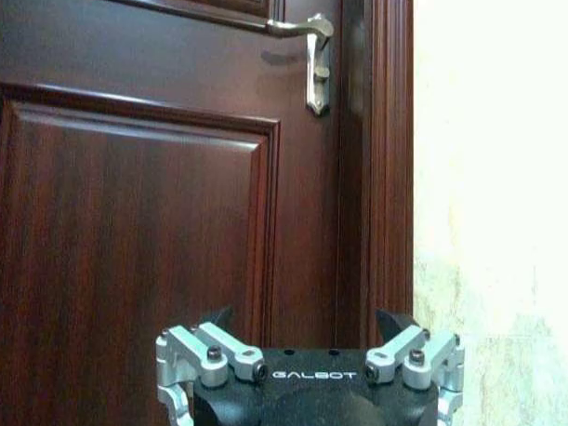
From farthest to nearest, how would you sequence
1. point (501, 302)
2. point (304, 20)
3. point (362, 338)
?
point (304, 20), point (501, 302), point (362, 338)

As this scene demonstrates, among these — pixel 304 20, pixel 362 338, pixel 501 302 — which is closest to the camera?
pixel 362 338

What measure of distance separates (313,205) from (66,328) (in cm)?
41.8

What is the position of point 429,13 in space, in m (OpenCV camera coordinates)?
(0.249, -0.255, 0.510)

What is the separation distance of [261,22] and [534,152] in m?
0.52

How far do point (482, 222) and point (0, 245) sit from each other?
74.9 centimetres

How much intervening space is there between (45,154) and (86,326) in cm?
20.9

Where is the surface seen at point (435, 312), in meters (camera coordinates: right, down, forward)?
(0.238, 0.116, 0.467)

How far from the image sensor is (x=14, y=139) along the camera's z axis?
0.47 m

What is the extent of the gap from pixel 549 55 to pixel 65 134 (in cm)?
84.9

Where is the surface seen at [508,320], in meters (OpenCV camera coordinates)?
(0.372, 0.133, 0.490)

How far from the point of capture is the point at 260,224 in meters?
0.53

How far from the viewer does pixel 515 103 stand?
1.732 feet

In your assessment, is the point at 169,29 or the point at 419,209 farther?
the point at 169,29

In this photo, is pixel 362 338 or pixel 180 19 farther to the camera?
pixel 180 19

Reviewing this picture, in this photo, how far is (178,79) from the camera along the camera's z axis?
1.703ft

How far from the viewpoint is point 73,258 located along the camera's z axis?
0.47m

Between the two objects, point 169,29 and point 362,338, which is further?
point 169,29

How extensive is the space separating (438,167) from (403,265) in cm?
14.3

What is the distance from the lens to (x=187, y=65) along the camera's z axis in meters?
0.52

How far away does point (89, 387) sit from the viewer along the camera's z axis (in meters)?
0.46

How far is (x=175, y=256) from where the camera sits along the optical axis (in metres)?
0.50

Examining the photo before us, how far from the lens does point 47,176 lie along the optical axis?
47.3 centimetres
